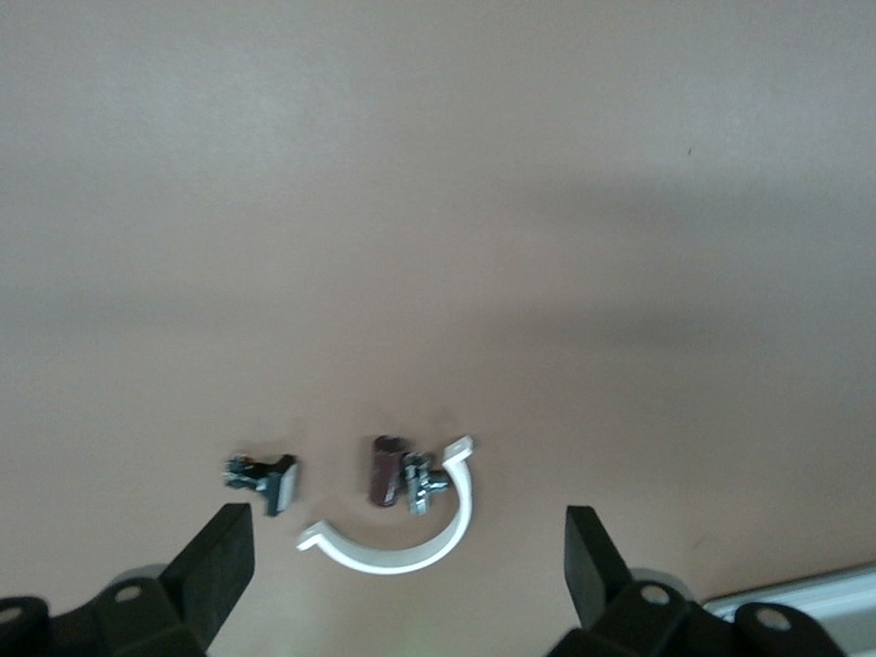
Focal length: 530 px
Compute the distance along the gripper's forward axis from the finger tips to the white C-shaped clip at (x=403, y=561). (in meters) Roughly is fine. Still 0.35 m.
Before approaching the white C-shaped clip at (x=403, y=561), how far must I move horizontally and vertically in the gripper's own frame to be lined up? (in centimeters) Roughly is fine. Move the gripper 3 cm left and 20 cm down.
